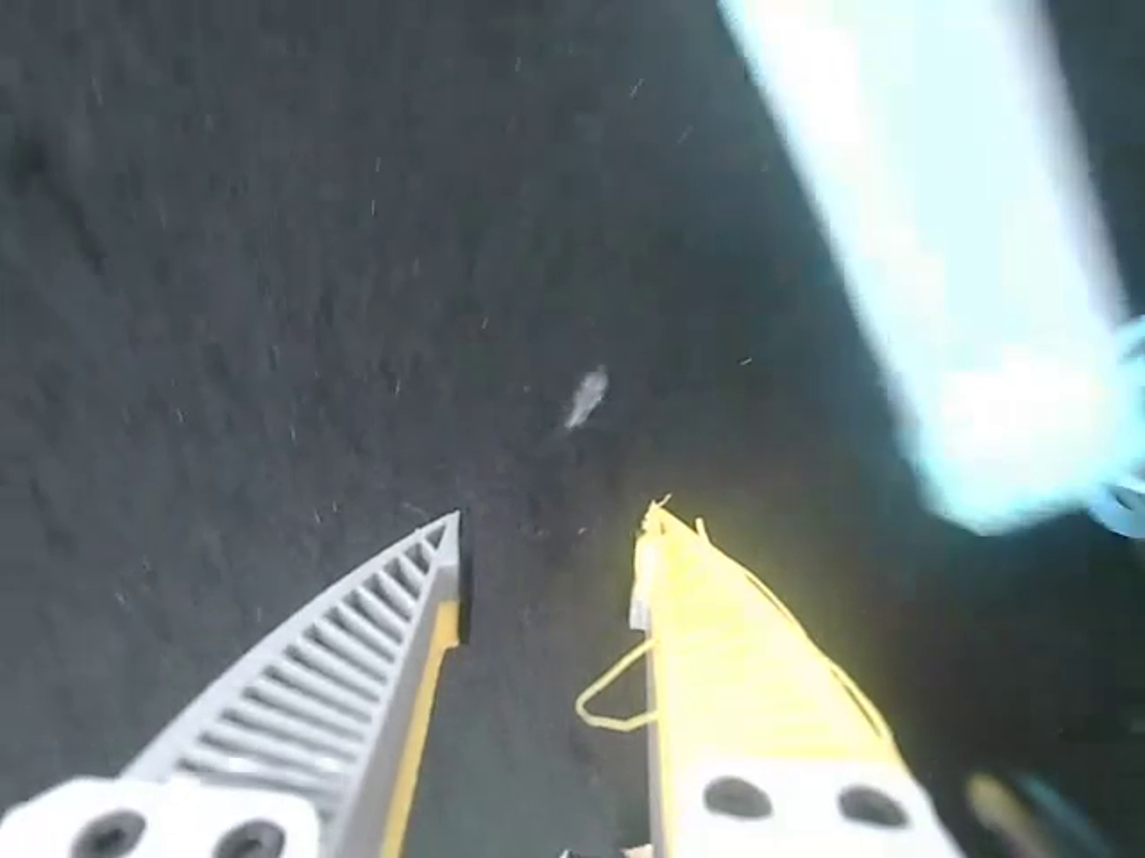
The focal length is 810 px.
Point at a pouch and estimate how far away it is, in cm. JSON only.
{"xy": [949, 251], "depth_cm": 20.8}
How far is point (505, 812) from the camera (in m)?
0.233
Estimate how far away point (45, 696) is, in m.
0.246
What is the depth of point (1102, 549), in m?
0.212
